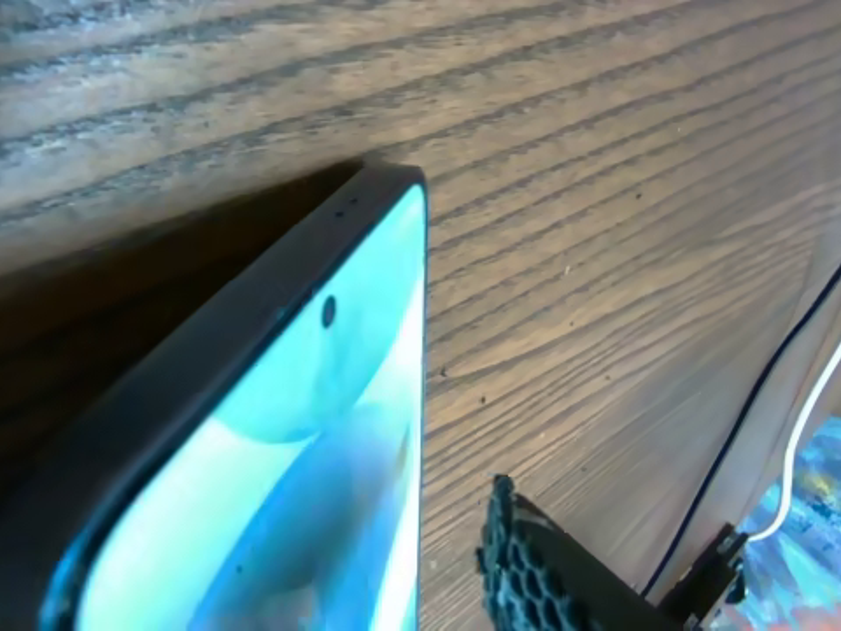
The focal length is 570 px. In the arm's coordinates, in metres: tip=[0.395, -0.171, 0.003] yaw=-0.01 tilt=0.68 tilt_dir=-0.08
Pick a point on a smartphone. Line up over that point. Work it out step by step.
Smartphone: at (214, 510)
Where the gripper would land: (305, 459)
Error right in the image ≈ -0.028 m
Error up in the image ≈ 0.028 m, ignoring height (the point only appears below the landing spot because of the viewpoint)
Image right, in the arm's axes = (cos(yaw), sin(yaw)) = (cos(-0.01), sin(-0.01)) = (1.000, -0.010)
Image up, in the arm's axes = (-sin(yaw), cos(yaw)) = (0.010, 1.000)
Move = error right × image right + error up × image up = -0.028 × (1.000, -0.010) + 0.028 × (0.010, 1.000) = (-0.028, 0.028) m
Target = tip + move = (0.395, -0.171) + (-0.028, 0.028) = (0.367, -0.143) m
Length of the move = √((-0.028)² + 0.028²) = 0.040 m
Already lined up (within 0.02 m)? 0.040 ≥ 0.02, so no
